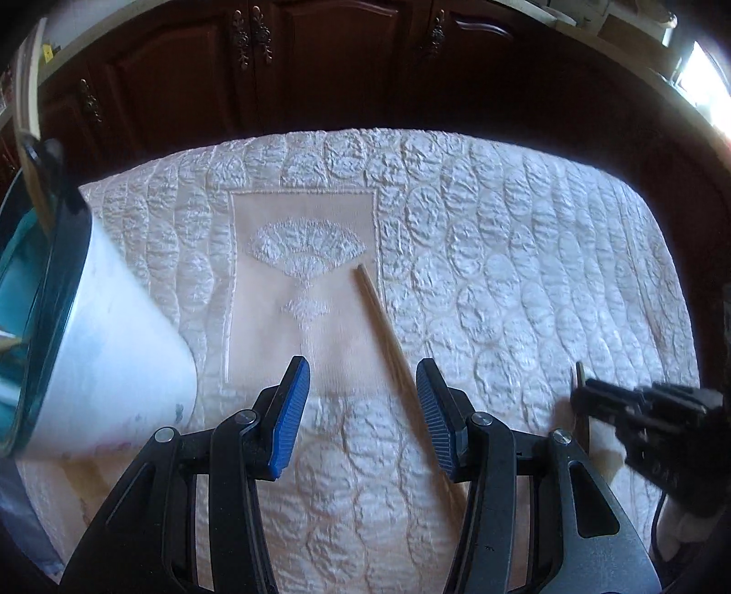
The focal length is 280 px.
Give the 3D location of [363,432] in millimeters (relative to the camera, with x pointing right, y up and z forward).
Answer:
(1, -71, 138)

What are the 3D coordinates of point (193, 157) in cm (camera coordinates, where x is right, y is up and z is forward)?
(-12.5, 10.5, 16.2)

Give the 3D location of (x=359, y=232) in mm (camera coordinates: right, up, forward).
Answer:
(-1, 44, 182)

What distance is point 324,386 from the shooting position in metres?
0.148

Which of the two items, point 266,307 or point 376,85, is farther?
point 376,85

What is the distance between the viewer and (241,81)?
44.1 cm

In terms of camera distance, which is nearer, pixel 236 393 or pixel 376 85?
pixel 236 393

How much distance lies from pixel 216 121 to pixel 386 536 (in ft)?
2.519

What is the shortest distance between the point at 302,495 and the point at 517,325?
0.171 m

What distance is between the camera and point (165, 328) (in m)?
0.122

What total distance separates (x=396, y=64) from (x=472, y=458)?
2.419ft

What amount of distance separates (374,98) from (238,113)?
13.14 inches

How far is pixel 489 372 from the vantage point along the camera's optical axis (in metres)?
0.157

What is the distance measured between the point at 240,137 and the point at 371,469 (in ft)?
2.391

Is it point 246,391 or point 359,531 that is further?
point 246,391

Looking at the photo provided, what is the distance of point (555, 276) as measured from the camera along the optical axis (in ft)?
0.622

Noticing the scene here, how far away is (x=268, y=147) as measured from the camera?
169 mm

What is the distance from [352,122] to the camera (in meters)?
0.621

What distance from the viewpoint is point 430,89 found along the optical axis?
564mm

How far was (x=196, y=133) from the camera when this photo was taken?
1.678 ft

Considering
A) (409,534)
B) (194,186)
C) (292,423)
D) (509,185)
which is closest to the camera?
(292,423)

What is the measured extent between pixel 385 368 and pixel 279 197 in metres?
0.128

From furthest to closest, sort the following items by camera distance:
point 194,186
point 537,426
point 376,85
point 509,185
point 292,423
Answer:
point 376,85
point 509,185
point 194,186
point 537,426
point 292,423
